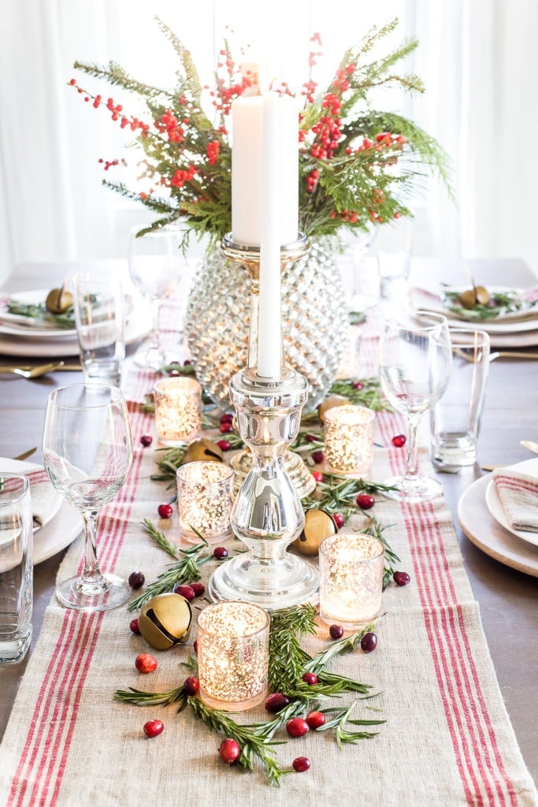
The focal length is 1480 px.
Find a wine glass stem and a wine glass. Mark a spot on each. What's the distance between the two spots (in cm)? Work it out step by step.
Wine glass stem: pixel (90, 548), depth: about 129.4 cm
Wine glass: pixel (88, 476), depth: about 126.3 cm
Offset in the image plane: about 6.4 cm
Depth offset = 129.4 - 126.3 = 3.1 cm
Total distance = sqrt(offset in the image plane^2 + depth offset^2) = sqrt(6.4^2 + 3.1^2) = 7.1 cm
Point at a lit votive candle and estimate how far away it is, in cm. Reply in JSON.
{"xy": [232, 654], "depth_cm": 111.5}
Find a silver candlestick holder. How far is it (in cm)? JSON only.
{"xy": [267, 498], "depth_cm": 125.1}
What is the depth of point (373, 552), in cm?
124.8
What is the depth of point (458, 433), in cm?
159.2
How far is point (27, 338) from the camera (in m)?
1.933
